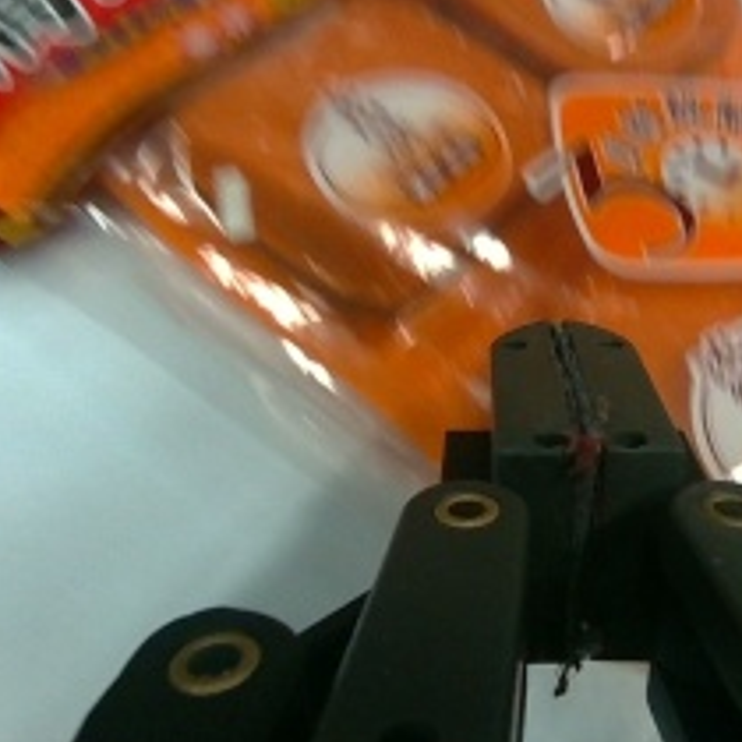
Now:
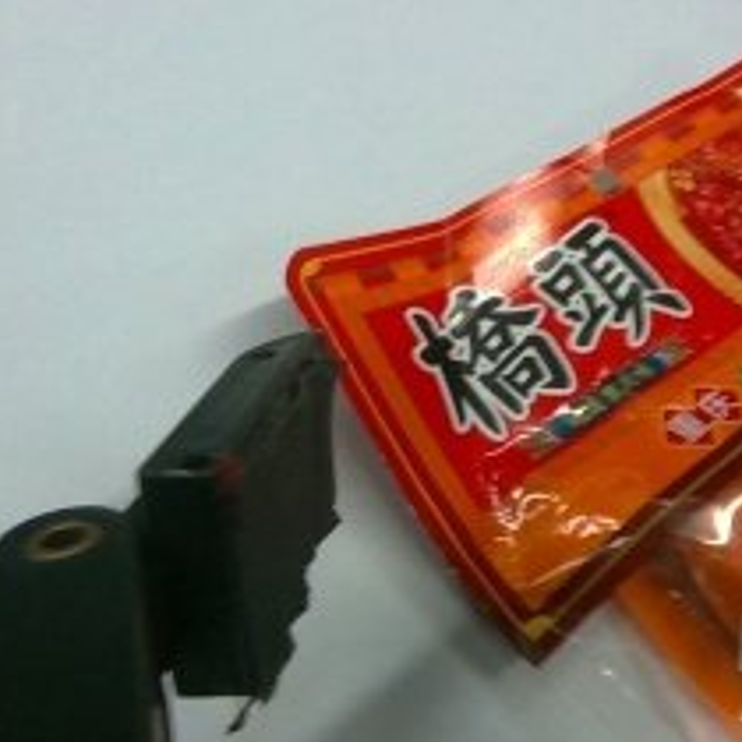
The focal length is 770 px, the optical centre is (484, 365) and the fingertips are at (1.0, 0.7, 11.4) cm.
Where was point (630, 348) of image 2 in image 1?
out of view
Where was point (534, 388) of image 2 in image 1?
[42, 35]
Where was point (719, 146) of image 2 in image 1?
out of view
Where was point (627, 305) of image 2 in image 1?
out of view
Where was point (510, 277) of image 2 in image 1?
out of view
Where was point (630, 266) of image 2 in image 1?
out of view
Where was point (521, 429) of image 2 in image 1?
[27, 74]
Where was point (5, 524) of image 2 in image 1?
out of view
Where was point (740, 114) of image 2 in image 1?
out of view
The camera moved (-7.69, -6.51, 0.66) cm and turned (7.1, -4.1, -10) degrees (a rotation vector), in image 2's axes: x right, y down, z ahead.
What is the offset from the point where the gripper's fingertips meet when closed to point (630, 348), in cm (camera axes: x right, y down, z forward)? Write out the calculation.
In image 1: out of view, so can't triangulate
Estimated depth ≈ 17.0 cm
Right of the camera = (x - centre x) * depth / focal length = (630 - 484) * 17.0 / 770 = 3.2 cm
Down from the camera = (y - centre y) * depth / focal length = (348 - 365) * 17.0 / 770 = -0.4 cm
Offset = (right, down, depth) - fingertips = (3.2, -0.4, 17.0) - (1.0, 0.7, 11.4) = (2.2, -1.1, 5.6) cm
Between the fingers? no
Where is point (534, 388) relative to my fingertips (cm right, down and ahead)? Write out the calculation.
In image 1: (42, 35)
Lens distortion: small
Without the rotation = (42, 35) rotated by (-7.1, 4.1, 10) degrees = (181, 91)
Disparity in x = 181 - 534 = -353 px
Pixels from centre = 181 - 484 = -303 px
Depth = (focal length * move right - pixels from centre * move ahead) / disparity = (770 * (-7.69) - (-303) * 0.66) / (-353) = (-5921.3 - (-199.98)) / (-353) = -5721.32 / (-353) = 16.2 cm
Right of the camera = (x - centre x) * depth / focal length = (534 - 484) * 16.2 / 770 = 1.1 cm
Down from the camera = (y - centre y) * depth / focal length = (388 - 365) * 16.2 / 770 = 0.5 cm
Offset = (right, down, depth) - fingertips = (1.1, 0.5, 16.2) - (1.0, 0.7, 11.4) = (0.1, -0.2, 4.8) cm
Between the fingers? no
